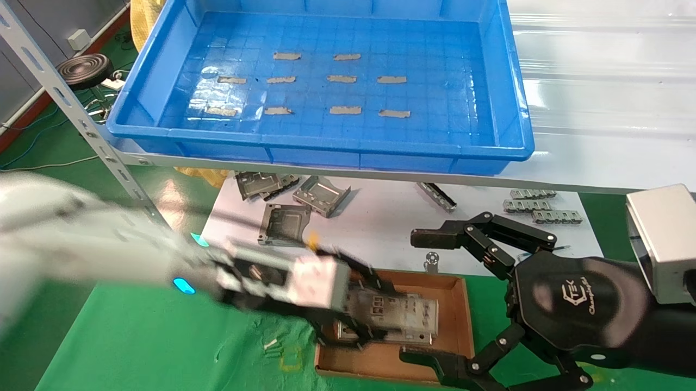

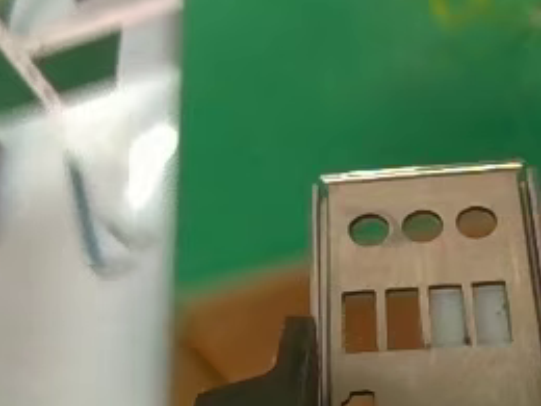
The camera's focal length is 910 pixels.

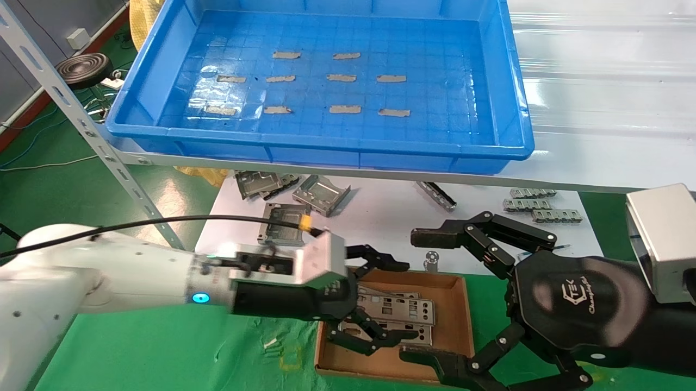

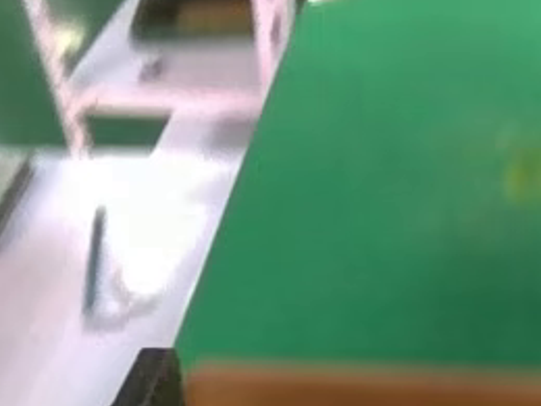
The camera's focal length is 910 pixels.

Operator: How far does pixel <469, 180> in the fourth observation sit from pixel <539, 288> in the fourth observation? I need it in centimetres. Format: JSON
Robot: {"result_cm": 9.6}
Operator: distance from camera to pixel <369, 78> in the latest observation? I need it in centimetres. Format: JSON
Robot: {"result_cm": 60.4}
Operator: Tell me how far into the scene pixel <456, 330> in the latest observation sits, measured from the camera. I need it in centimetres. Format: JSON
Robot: {"result_cm": 40.7}
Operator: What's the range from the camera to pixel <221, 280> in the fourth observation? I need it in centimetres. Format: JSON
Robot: {"result_cm": 45.4}
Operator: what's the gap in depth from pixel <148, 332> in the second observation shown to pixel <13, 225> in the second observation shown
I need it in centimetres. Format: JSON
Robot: {"result_cm": 10.8}
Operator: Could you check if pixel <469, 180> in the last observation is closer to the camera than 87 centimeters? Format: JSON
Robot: {"result": true}
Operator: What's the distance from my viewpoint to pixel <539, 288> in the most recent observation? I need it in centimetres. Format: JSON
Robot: {"result_cm": 42.3}
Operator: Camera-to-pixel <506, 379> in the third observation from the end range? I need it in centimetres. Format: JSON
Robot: {"result_cm": 15.6}
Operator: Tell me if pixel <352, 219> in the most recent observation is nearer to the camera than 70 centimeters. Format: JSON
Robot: {"result": true}
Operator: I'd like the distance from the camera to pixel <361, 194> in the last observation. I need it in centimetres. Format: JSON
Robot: {"result_cm": 50.1}
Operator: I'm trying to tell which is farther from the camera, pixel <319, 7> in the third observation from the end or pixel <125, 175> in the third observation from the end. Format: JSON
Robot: {"result": "pixel <125, 175> in the third observation from the end"}
